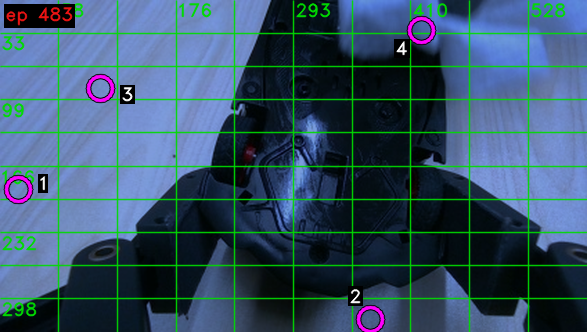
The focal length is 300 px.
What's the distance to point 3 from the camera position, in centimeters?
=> 15.2cm
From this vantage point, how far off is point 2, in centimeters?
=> 9.5cm
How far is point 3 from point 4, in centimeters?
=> 15.0cm
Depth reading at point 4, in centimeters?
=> 8.4cm
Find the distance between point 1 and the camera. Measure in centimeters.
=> 12.8cm
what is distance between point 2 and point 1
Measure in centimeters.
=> 15.1cm
